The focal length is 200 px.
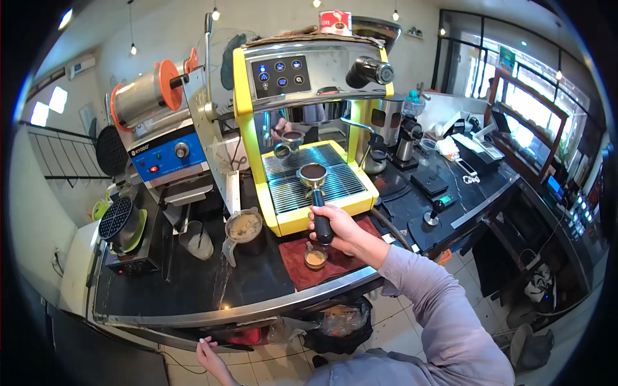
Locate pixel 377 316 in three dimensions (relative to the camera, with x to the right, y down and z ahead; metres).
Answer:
(0.451, 0.862, 1.144)

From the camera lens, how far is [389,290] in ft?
1.343

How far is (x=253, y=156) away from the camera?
490mm

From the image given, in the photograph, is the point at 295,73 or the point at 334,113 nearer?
the point at 295,73

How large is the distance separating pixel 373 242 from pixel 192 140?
0.428 meters

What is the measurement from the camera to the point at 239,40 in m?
2.107

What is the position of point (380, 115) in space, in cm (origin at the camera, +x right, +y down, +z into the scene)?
(21.2, -24.5, 56.2)

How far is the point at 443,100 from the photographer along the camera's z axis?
0.831 m

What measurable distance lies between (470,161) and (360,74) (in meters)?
0.857

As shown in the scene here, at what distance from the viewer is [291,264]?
0.503 m

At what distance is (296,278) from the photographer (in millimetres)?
472

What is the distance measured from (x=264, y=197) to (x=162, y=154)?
0.288 m

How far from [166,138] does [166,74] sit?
0.473 feet

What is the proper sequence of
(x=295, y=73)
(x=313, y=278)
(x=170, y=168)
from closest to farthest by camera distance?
(x=295, y=73) < (x=170, y=168) < (x=313, y=278)

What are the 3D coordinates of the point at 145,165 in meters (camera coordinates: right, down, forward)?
(-0.402, -0.068, 0.348)

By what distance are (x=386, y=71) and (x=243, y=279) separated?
1.862ft

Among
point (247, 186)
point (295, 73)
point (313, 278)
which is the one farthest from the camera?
point (247, 186)

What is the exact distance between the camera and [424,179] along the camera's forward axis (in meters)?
0.689

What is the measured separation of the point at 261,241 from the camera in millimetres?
554

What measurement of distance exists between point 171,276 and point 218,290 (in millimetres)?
165

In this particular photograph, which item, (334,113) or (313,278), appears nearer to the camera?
(334,113)

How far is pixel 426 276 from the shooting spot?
0.296 meters

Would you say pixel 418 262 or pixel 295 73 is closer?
pixel 295 73
